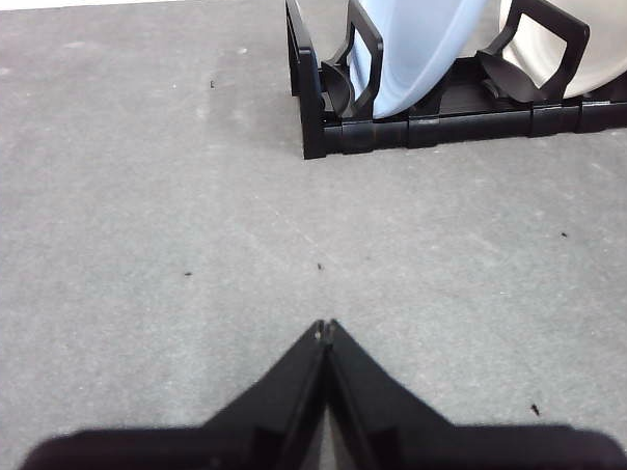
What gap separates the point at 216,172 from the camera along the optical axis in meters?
0.337

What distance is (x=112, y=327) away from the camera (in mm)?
237

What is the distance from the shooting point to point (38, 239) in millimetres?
289

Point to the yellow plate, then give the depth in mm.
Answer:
(608, 32), 347 mm

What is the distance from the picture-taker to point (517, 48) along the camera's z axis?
42.6cm

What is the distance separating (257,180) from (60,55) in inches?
12.73

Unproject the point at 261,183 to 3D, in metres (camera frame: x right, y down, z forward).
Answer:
(-0.036, -0.036, 0.326)

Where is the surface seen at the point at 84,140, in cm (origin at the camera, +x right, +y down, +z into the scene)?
(-17.7, -7.3, 37.3)

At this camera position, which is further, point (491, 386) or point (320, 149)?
point (320, 149)

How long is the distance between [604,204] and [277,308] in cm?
21.7

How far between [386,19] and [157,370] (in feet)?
1.093

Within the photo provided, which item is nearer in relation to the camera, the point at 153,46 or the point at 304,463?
the point at 304,463

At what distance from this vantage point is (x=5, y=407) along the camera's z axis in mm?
207

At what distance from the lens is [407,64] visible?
356 mm

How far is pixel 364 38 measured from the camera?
346 mm

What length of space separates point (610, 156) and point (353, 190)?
7.49 inches

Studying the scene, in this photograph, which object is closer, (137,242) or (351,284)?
(351,284)

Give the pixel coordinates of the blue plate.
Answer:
(421, 43)

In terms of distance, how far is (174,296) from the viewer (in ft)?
0.824
